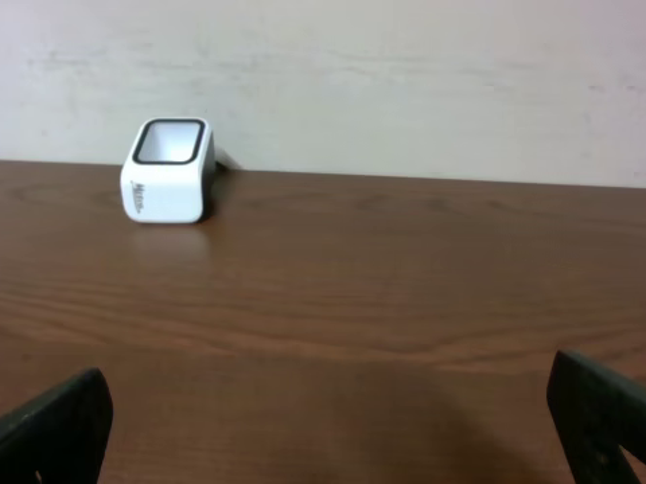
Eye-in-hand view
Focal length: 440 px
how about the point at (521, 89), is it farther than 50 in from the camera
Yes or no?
No.
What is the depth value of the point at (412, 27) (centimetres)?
Roughly 51.6 cm from the viewpoint.
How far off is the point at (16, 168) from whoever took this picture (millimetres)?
That's 618 mm.
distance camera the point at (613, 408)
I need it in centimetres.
The depth is 7.6 cm.
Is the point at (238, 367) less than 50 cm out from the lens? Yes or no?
Yes.
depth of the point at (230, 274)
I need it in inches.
Around 16.1 in.
